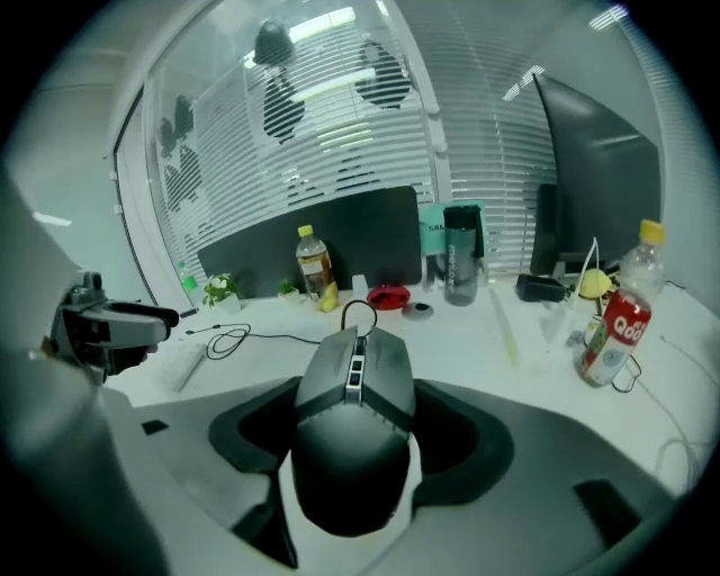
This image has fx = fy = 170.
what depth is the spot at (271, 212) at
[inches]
Depth: 18.1 inches.
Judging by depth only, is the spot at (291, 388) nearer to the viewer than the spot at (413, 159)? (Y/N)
Y
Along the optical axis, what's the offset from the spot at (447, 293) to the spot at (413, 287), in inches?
Depth difference is 3.3 inches.
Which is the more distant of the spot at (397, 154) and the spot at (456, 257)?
The spot at (397, 154) is further away.
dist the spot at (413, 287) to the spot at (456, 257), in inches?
It's about 6.0 inches.
